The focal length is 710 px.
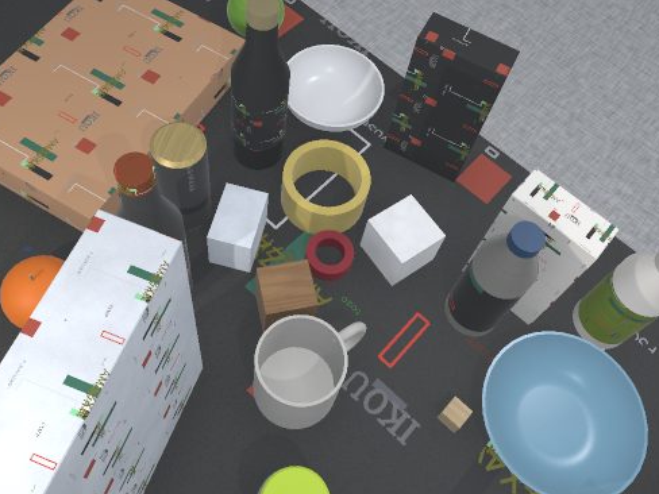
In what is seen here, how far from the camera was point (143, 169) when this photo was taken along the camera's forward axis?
1.740ft

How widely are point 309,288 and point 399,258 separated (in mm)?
98

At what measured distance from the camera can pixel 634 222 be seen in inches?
73.38

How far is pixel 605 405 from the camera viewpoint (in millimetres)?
721

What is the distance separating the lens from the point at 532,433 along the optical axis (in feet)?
2.320

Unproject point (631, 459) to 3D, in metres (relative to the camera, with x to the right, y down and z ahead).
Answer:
(0.284, 0.199, 0.684)

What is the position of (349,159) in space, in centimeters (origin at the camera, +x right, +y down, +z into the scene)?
(2.2, -9.7, 78.2)

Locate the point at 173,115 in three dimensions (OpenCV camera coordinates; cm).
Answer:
(-17.2, -14.5, 76.8)

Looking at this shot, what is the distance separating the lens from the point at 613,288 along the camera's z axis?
2.239ft

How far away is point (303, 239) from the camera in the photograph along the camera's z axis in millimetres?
777

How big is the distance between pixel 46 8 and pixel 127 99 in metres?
0.227

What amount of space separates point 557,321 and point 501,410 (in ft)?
0.407

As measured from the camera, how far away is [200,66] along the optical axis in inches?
31.56

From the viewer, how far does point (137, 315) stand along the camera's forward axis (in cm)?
43.0

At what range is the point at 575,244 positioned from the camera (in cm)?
61.7
